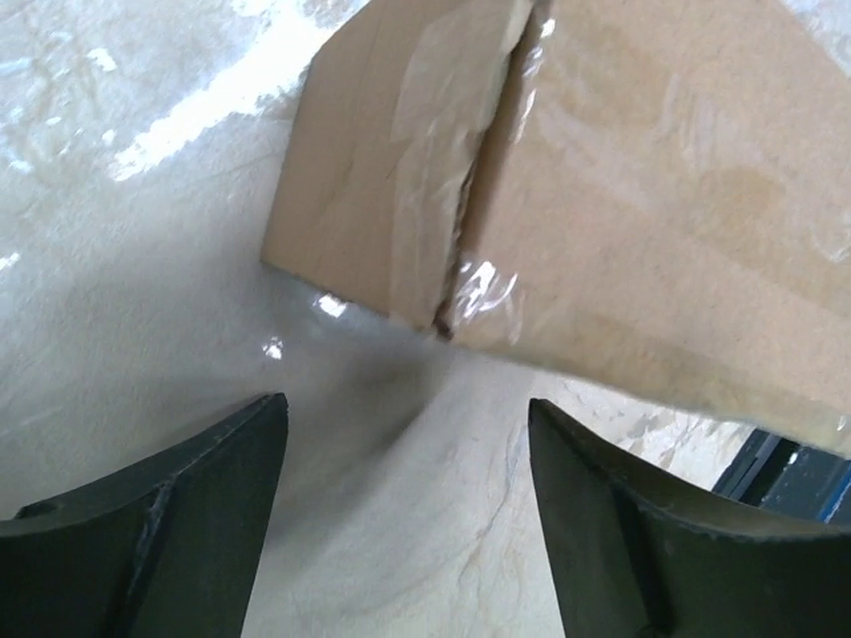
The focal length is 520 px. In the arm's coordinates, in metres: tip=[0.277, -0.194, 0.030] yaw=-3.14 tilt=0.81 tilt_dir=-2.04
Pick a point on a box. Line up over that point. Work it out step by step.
Box: pixel (599, 192)
Going straight down, the gripper lands at: (378, 390)
Offset right in the image ~ -0.009 m (measured parallel to the ground, though from here the point appears right of the landing spot)
Offset up in the image ~ 0.052 m
Image right, in the arm's axes = (cos(yaw), sin(yaw)) = (cos(-3.14), sin(-3.14)) = (-1.000, -0.002)
Image up, in the arm's axes = (-sin(yaw), cos(yaw)) = (0.002, -1.000)
Move = offset right * image right + offset up * image up = -0.009 * (-1.000, -0.002) + 0.052 * (0.002, -1.000) = (0.009, -0.052) m
New position = tip + move = (0.277, -0.194) + (0.009, -0.052) = (0.286, -0.246) m
Length of the move = sqrt(0.009**2 + (-0.052)**2) = 0.053 m
Lined up to begin with (within 0.02 m)? 0.053 >= 0.02, so no
